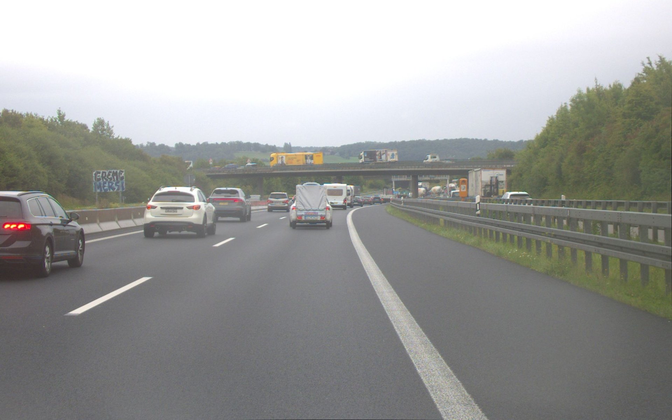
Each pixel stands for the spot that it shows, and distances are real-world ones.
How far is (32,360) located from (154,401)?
7.99 ft

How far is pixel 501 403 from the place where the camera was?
876 centimetres

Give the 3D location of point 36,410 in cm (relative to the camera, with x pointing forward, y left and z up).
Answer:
(839, 208, -142)

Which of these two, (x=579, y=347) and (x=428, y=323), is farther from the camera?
(x=428, y=323)

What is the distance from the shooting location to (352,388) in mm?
9317

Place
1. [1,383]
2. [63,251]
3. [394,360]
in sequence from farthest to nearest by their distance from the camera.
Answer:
[63,251], [394,360], [1,383]

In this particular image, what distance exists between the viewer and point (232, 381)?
31.3 ft

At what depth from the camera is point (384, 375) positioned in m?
10.0

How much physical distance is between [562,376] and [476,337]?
2738 millimetres

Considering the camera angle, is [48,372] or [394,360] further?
[394,360]

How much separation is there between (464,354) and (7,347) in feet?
14.2

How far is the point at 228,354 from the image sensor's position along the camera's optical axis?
36.9ft

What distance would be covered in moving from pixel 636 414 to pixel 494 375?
1.92 meters

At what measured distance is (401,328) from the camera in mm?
13152

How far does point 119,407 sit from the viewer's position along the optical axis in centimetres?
846

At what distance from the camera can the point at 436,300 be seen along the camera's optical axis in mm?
16441

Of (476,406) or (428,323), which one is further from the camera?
(428,323)

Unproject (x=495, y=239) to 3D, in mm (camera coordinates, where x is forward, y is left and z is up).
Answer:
(34194, -4602, -948)

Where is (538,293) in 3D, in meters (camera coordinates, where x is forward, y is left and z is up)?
(17.86, -3.05, -1.30)

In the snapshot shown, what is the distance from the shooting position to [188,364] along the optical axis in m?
10.5

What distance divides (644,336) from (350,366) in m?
4.10

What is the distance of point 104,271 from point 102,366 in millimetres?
11644

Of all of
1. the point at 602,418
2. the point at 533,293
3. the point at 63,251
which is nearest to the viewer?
the point at 602,418
